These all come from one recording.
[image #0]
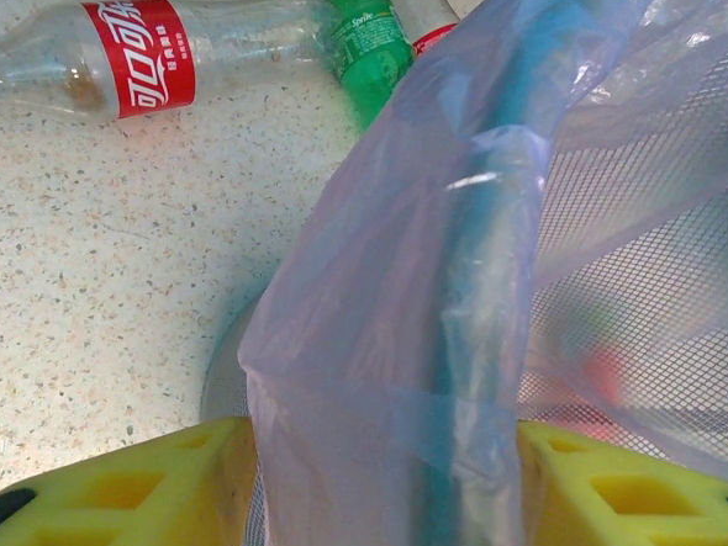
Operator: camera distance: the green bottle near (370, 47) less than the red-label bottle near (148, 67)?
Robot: no
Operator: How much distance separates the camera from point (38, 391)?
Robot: 10.2 inches
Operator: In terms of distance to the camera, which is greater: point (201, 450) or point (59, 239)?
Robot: point (59, 239)
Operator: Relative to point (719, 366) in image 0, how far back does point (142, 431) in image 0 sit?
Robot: 2.1 inches
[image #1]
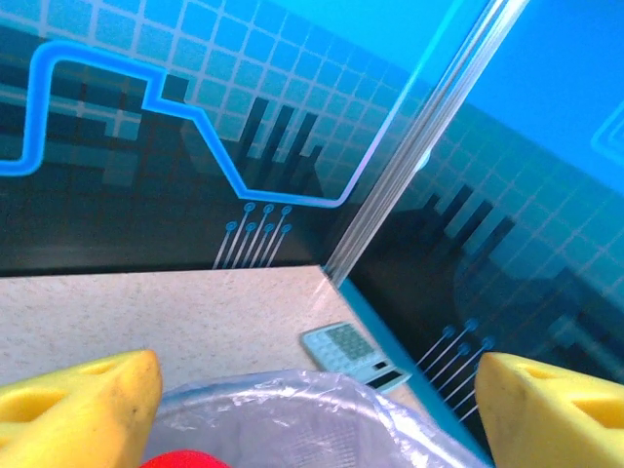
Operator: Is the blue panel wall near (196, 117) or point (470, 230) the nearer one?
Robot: the blue panel wall near (196, 117)
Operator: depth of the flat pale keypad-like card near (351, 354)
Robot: 23.4 inches
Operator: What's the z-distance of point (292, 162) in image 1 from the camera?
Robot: 23.1 inches
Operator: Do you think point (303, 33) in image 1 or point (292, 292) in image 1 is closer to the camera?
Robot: point (303, 33) in image 1
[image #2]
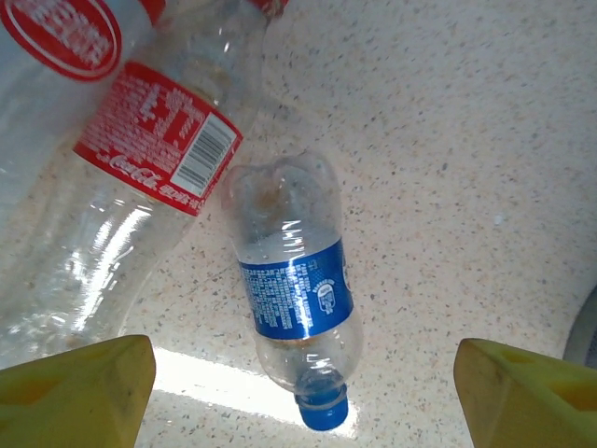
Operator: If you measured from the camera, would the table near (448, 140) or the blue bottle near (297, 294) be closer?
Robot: the blue bottle
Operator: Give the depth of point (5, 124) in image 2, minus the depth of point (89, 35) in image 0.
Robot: -4.0 inches
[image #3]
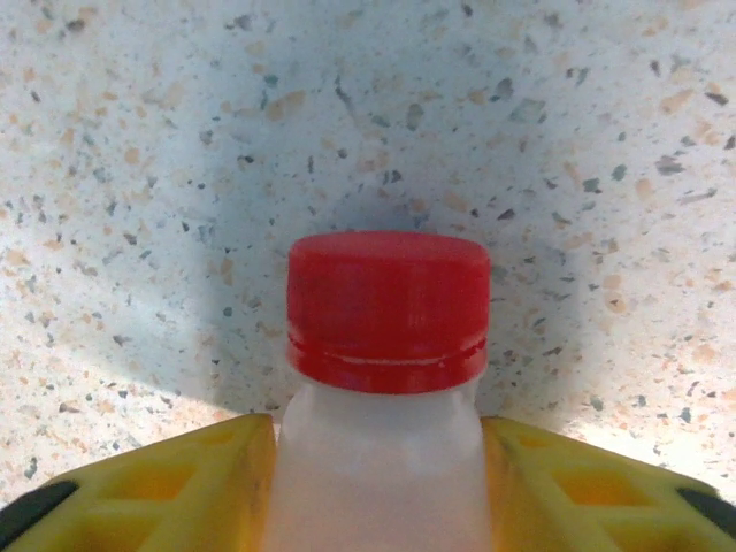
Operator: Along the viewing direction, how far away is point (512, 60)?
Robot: 2.8 inches
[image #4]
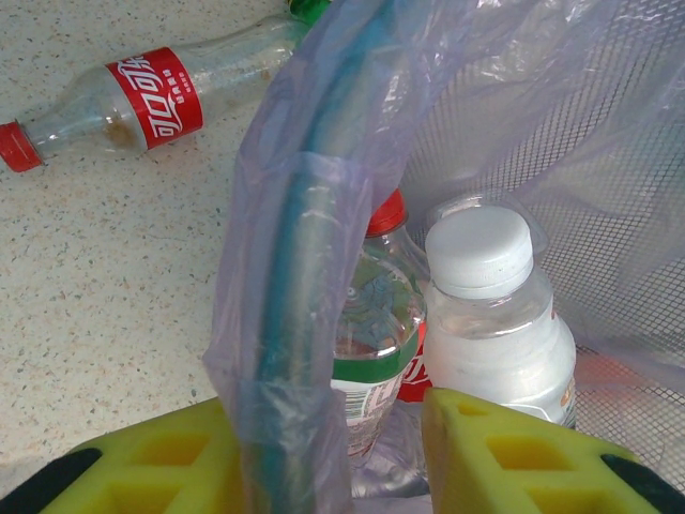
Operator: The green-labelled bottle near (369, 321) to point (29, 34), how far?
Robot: 14.2 inches
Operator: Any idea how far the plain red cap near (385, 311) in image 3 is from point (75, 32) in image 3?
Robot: 2.9 inches
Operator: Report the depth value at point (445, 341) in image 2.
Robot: 10.7 inches
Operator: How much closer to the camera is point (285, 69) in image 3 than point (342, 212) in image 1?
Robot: 25.8 inches
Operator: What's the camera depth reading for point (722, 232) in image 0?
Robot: 8.5 inches
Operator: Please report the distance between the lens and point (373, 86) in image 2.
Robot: 9.3 inches
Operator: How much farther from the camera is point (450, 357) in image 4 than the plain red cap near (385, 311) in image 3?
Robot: 4.0 inches
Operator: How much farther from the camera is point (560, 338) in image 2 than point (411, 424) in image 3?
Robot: 9.2 inches
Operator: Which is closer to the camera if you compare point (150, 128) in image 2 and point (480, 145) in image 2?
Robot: point (150, 128) in image 2
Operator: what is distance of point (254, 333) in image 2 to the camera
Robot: 9.1 inches
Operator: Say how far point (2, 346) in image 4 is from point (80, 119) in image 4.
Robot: 6.2 inches
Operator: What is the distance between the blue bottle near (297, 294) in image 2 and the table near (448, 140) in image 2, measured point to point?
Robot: 6.4 inches
